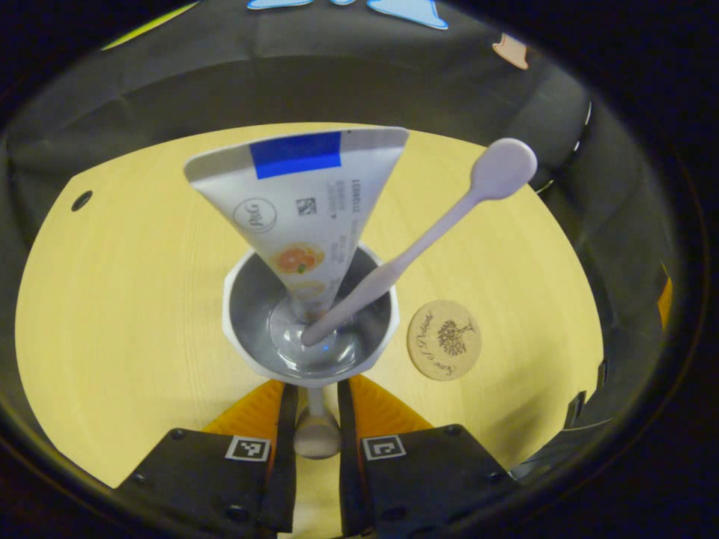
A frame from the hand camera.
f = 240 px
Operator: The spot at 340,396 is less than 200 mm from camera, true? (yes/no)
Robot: Yes
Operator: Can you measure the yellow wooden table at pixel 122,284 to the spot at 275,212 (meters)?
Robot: 0.279 m
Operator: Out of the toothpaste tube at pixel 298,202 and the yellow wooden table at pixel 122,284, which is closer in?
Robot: The toothpaste tube
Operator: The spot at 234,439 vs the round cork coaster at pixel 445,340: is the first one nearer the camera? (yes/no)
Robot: Yes
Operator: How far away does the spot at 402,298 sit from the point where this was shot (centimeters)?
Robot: 26.7 cm
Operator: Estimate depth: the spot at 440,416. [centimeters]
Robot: 21.3 cm
